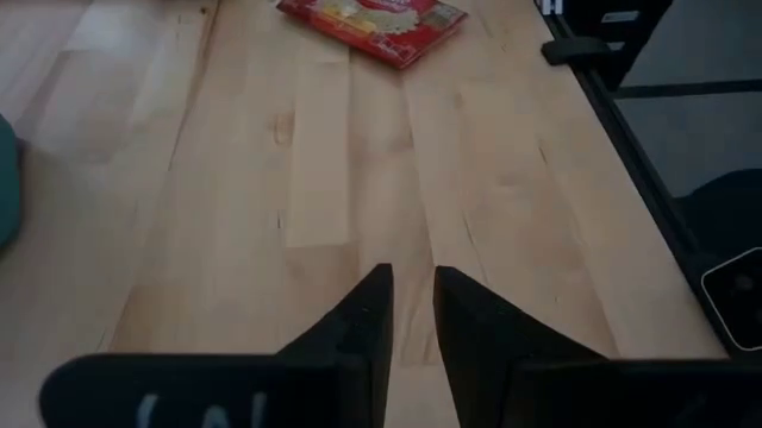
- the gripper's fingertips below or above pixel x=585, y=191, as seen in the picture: below
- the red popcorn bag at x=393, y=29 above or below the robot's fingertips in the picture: above
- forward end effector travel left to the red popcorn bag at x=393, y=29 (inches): 12
